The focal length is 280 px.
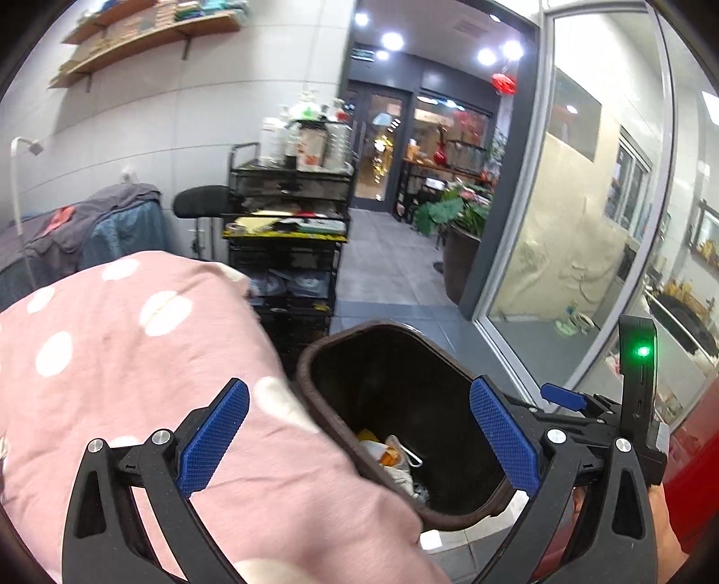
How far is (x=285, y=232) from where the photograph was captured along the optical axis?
638mm

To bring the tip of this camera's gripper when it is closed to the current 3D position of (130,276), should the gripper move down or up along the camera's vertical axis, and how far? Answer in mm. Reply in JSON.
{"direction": "up", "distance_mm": 72}

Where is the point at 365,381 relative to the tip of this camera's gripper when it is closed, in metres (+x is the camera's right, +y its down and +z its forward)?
(0.008, 0.107, 0.347)

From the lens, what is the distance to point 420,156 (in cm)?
382.4

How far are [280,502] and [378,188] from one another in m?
4.531

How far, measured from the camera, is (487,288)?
1.571m

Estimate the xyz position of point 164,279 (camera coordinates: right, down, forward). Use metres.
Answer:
(-0.280, -0.032, 0.320)

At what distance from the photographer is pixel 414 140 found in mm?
3747

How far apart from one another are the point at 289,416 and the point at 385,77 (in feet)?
15.008

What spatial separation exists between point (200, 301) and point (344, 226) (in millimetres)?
473

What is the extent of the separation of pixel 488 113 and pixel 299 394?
16.789 ft

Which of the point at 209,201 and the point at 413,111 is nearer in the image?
the point at 209,201

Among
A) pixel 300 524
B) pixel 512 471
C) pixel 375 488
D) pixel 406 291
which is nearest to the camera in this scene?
pixel 512 471

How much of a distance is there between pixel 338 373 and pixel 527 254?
1525 millimetres

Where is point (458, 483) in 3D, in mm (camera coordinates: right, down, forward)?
(172, 324, 392)

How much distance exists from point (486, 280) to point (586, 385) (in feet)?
2.893

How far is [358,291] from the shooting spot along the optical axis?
2.081 metres

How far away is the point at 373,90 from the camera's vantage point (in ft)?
10.899

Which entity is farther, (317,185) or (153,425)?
(317,185)

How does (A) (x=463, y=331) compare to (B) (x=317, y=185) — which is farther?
(A) (x=463, y=331)

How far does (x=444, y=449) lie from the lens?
16.65 inches

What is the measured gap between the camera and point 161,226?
92.8 cm

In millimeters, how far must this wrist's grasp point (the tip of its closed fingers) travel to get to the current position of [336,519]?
105

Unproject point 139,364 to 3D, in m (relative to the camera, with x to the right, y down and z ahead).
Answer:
(-0.242, 0.069, 0.225)

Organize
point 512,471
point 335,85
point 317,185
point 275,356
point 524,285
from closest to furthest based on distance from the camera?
point 512,471
point 275,356
point 317,185
point 335,85
point 524,285

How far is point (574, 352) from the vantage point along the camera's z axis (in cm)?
144.4

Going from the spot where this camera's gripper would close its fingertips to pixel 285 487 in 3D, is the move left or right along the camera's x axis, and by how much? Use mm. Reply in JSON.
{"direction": "left", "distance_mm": 50}
